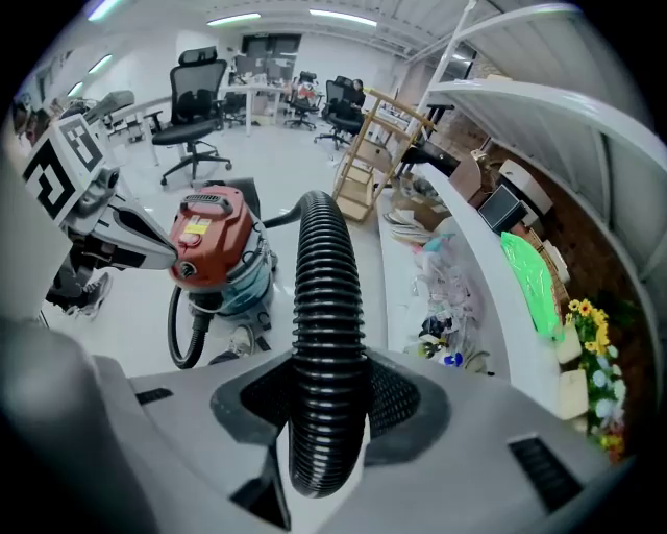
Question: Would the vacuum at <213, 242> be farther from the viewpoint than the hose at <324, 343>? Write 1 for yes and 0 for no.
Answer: 1

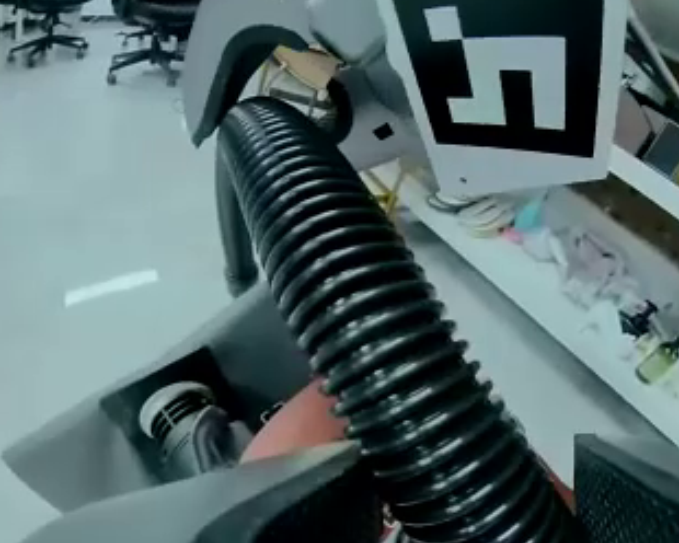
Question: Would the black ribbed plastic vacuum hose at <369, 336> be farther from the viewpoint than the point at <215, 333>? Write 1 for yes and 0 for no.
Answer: 0

